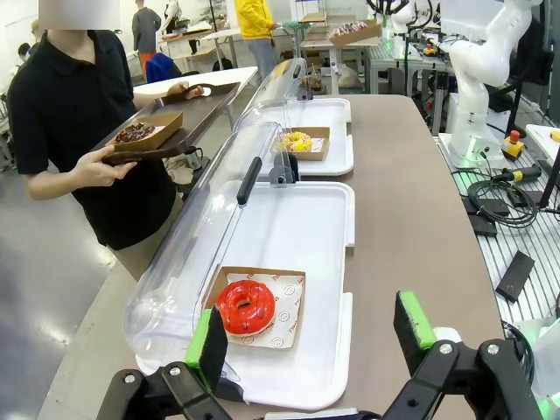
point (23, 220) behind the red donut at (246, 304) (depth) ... 186.3 centimeters
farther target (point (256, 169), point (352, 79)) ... Point (352, 79)
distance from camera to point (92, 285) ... 169.2 centimeters
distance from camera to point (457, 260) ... 50.0 centimeters
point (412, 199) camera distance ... 63.2 centimeters
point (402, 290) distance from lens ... 47.6 centimeters
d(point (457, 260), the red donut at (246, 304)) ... 37.1 centimeters
